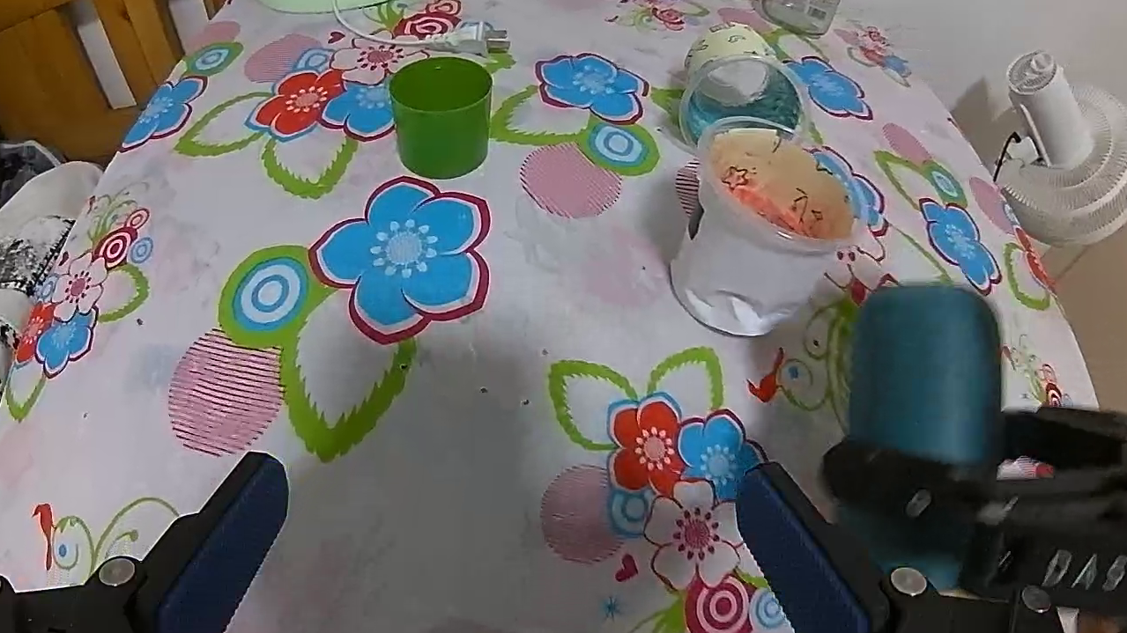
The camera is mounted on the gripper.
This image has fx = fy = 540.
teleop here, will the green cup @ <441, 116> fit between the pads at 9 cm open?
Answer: yes
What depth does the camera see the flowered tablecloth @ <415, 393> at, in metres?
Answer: 0.213
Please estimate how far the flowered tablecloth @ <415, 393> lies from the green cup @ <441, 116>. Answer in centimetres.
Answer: 12.8
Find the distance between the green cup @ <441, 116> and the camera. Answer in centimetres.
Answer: 24.4
